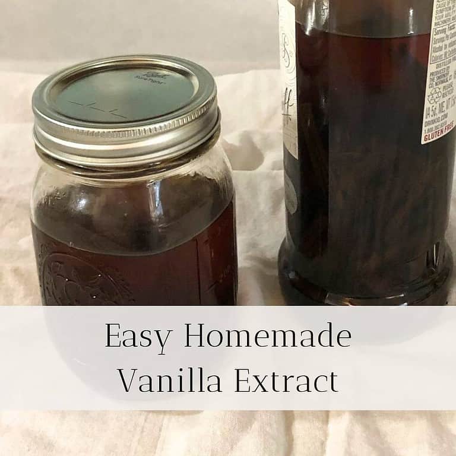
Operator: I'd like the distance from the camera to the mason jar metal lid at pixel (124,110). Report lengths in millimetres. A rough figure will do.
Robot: 415 mm
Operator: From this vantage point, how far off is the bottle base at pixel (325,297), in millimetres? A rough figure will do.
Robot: 475 mm
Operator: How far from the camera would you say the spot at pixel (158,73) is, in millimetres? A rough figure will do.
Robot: 445 mm
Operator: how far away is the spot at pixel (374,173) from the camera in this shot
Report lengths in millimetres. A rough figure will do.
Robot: 432 mm
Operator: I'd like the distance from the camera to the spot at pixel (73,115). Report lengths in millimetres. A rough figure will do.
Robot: 412 mm
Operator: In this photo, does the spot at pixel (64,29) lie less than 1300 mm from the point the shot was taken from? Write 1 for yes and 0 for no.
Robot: 1
